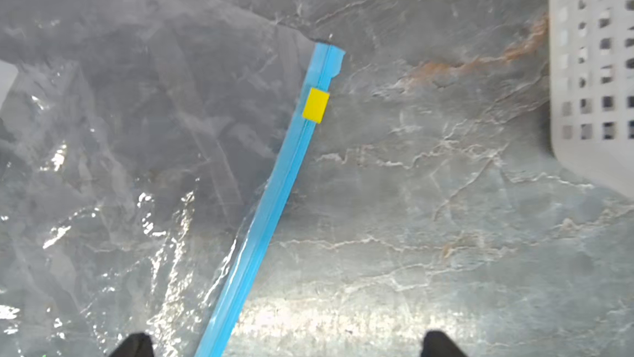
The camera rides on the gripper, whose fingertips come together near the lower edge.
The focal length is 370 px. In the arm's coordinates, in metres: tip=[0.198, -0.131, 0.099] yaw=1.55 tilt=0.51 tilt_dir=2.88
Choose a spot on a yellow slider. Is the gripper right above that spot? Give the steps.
Yellow slider: at (315, 105)
Going straight down, the gripper lands at: (255, 257)
Error right in the image ≈ 0.030 m
Error up in the image ≈ 0.070 m
Image right, in the arm's axes = (cos(yaw), sin(yaw)) = (cos(1.55), sin(1.55)) = (0.021, 1.000)
Image up, in the arm's axes = (-sin(yaw), cos(yaw)) = (-1.000, 0.021)
Move = error right × image right + error up × image up = 0.030 × (0.021, 1.000) + 0.070 × (-1.000, 0.021) = (-0.069, 0.031) m
Target = tip + move = (0.198, -0.131) + (-0.069, 0.031) = (0.129, -0.100) m
Length of the move = √((-0.069)² + 0.031²) = 0.076 m
Lined up (within 0.02 m)? 0.076 ≥ 0.02, so no
